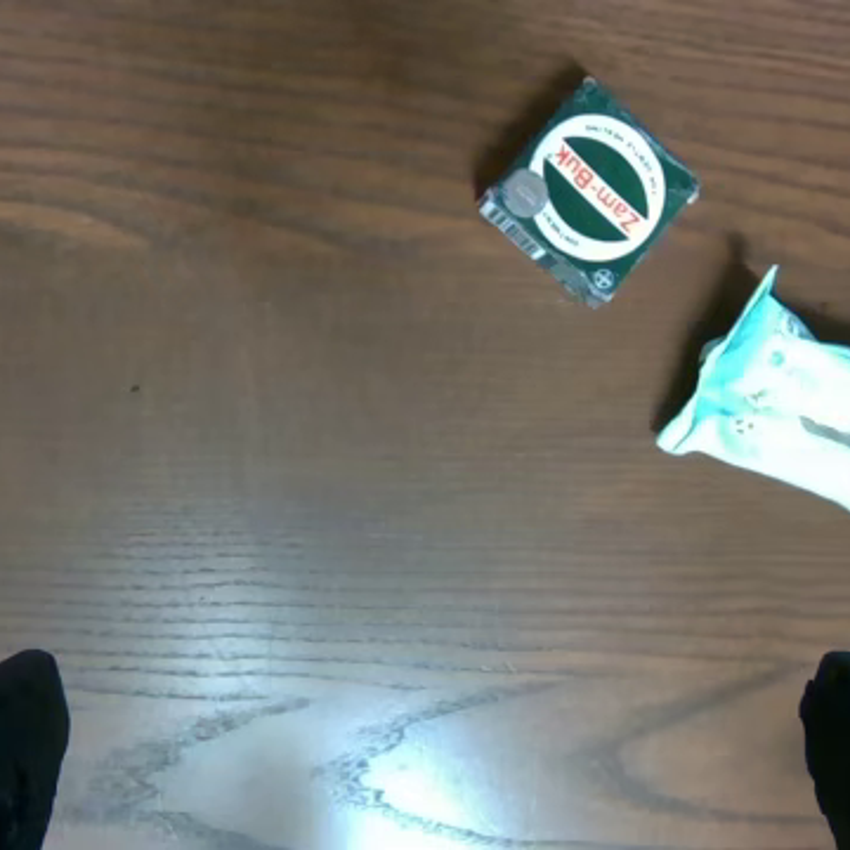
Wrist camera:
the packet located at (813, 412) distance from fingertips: 26.5 centimeters
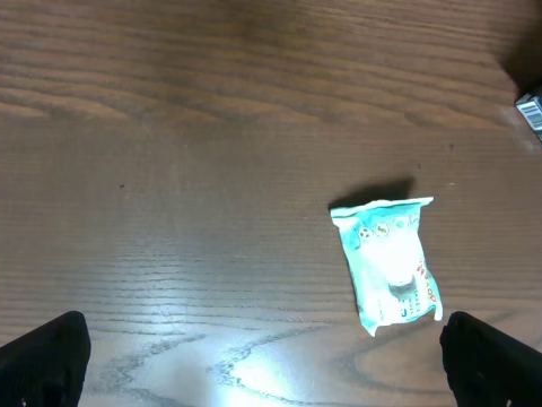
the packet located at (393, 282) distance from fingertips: 25.5 centimeters
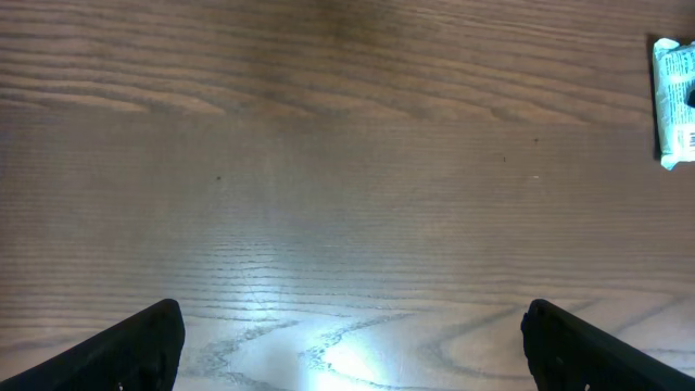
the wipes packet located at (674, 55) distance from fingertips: 44.6 centimeters
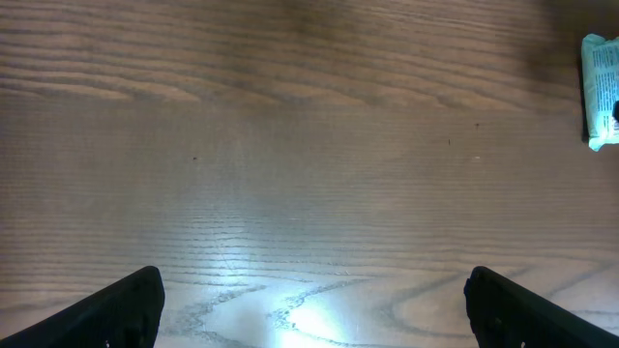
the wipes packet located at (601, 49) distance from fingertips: 43.7 centimeters
